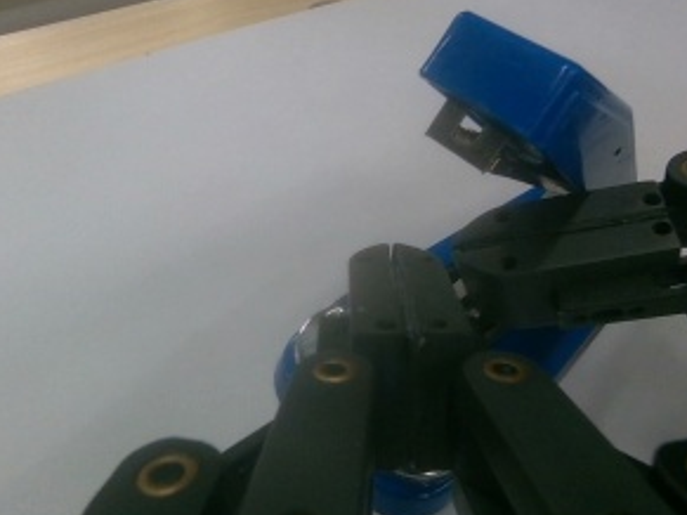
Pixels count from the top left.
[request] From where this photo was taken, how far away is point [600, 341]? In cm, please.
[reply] 16.3 cm
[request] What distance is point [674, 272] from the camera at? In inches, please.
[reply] 3.7 in
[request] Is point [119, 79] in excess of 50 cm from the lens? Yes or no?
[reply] no
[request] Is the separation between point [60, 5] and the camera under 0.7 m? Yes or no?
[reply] no
